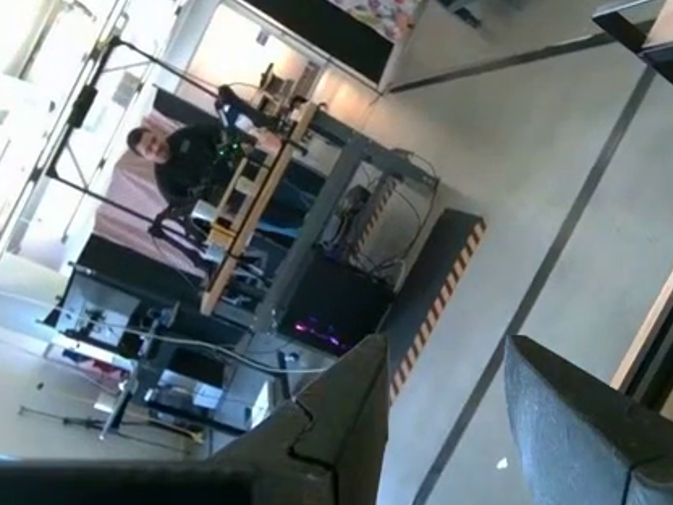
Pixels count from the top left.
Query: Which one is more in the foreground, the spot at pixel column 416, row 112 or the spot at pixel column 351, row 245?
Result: spot at pixel column 351, row 245
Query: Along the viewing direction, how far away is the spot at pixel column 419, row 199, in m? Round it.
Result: 3.2
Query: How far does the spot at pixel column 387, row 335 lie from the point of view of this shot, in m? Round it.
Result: 2.8
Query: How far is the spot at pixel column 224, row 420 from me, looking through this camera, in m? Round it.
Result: 4.1
